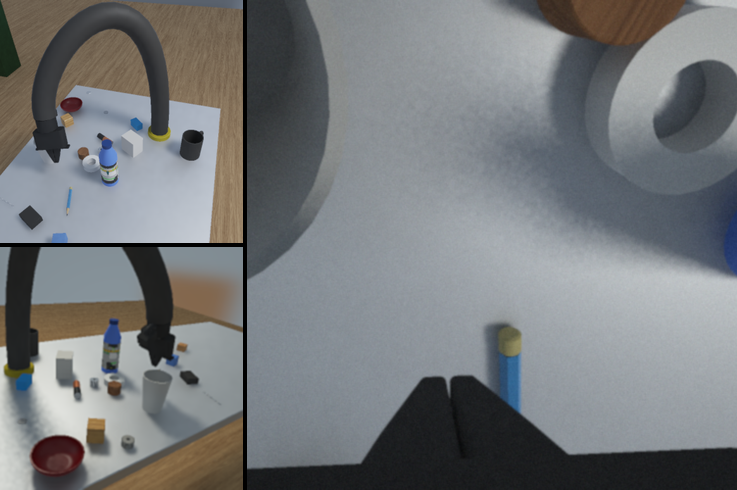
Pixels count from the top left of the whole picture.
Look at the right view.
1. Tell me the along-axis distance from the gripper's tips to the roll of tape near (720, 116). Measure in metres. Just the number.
0.061
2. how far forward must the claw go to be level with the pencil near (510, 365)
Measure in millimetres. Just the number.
89
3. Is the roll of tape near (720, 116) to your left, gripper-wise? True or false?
false
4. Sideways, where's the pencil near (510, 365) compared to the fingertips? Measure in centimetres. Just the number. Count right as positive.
3.7
